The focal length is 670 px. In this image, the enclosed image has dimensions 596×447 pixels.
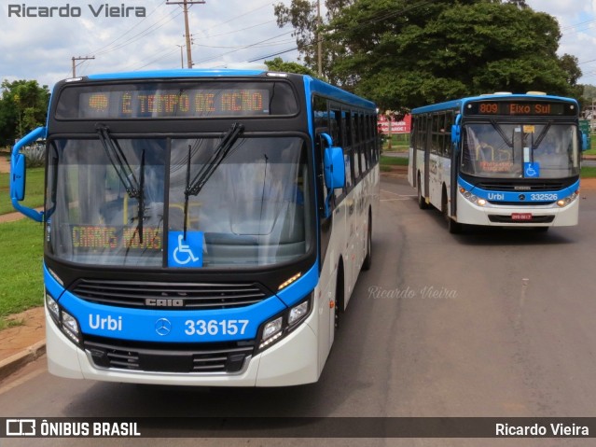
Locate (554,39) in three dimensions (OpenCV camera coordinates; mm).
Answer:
(13233, -9480, 34603)

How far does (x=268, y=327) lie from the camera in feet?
16.0

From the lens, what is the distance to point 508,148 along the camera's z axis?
42.4 ft

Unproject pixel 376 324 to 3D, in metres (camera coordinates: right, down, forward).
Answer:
(0.95, 1.22, 8.12)

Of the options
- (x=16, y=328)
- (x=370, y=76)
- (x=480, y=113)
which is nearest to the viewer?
(x=16, y=328)

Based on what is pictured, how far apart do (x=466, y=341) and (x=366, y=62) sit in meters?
28.2

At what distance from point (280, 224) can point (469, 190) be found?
29.4ft

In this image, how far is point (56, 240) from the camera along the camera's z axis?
5.22 m

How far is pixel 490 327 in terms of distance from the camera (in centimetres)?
789

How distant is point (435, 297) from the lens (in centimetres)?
942

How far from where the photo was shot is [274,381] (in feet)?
16.1

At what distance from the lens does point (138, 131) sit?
16.6 ft

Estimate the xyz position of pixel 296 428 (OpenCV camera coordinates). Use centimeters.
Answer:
(-1, 157, 513)

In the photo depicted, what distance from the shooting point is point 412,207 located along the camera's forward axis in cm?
2096

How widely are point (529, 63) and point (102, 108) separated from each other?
2795 centimetres

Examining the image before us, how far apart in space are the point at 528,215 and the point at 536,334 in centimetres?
580

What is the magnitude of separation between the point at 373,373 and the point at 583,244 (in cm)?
866

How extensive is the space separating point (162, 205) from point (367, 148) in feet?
22.5

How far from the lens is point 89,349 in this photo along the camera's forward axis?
198 inches

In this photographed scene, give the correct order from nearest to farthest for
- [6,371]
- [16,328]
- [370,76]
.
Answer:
[6,371] < [16,328] < [370,76]

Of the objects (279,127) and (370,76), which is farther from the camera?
(370,76)

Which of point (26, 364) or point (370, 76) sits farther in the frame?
point (370, 76)

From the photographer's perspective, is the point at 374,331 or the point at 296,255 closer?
the point at 296,255
